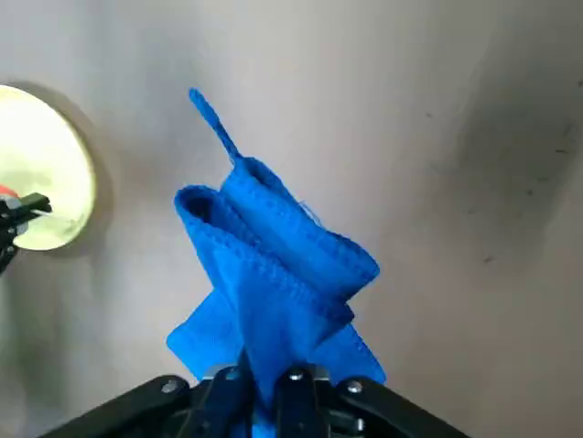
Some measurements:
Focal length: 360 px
How far off is the blue cloth seen at (274, 265) from the spot at pixel (499, 284) in mm? Number only. Answer: 330
For my depth test, please say which of the spot at pixel (38, 396) and the spot at pixel (444, 424) is the farther object. Answer: spot at pixel (38, 396)
Checking: how far is the spot at pixel (444, 424) from the spot at pixel (100, 251) in mm? Number only. Answer: 444
